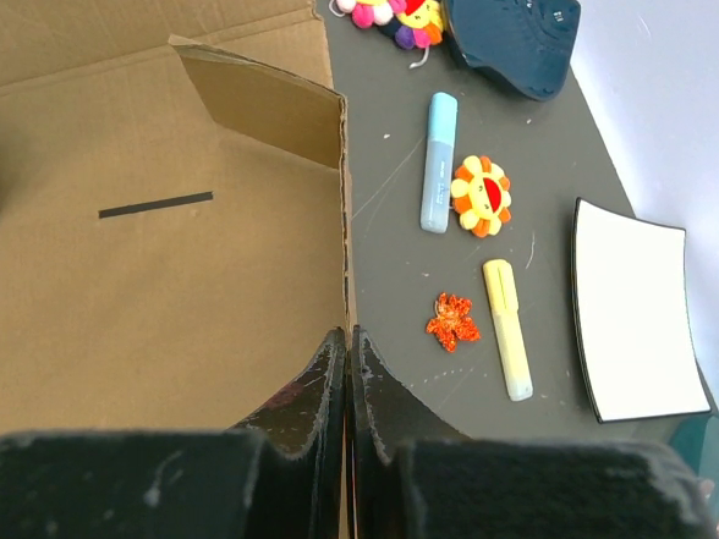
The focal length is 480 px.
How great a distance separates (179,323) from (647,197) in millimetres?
573

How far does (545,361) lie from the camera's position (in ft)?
1.422

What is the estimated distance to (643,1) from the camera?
49.3cm

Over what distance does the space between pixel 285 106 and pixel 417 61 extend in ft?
0.912

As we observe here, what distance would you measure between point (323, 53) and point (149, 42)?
0.267 feet

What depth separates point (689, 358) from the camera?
0.537 meters

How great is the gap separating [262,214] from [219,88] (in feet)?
0.168

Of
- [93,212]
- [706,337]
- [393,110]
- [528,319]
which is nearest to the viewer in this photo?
[93,212]

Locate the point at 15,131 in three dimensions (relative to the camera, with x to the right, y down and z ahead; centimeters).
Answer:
(-16.5, -6.6, 22.9)

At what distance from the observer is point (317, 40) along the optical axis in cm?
19.3

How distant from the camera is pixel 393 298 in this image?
355 millimetres

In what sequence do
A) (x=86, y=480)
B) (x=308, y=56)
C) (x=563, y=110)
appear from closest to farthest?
(x=86, y=480) → (x=308, y=56) → (x=563, y=110)

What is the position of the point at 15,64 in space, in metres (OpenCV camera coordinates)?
(-0.160, -0.095, 0.221)

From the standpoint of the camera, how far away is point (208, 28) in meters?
0.202

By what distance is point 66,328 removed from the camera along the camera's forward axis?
21.2 cm

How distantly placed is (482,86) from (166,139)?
1.088 ft

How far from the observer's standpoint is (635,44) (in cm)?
51.5

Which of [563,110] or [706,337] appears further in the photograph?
[706,337]

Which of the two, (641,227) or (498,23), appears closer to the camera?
(498,23)

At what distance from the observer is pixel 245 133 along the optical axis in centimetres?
20.4

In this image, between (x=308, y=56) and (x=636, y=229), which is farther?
(x=636, y=229)

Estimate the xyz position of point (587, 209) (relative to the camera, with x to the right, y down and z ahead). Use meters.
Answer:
(0.225, -0.059, 0.470)

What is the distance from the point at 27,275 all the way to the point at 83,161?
5.9 centimetres
